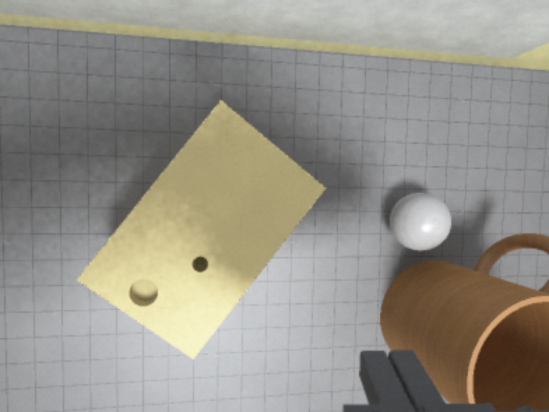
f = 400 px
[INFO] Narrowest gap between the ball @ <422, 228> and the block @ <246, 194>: 2.7 inches
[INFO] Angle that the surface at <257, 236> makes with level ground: 0 deg
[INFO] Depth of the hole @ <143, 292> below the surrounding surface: 0.3 inches
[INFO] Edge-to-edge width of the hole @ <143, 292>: 0.5 inches
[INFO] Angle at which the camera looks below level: 79 deg
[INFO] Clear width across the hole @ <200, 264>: 0.3 inches
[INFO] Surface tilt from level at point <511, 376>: 90 deg
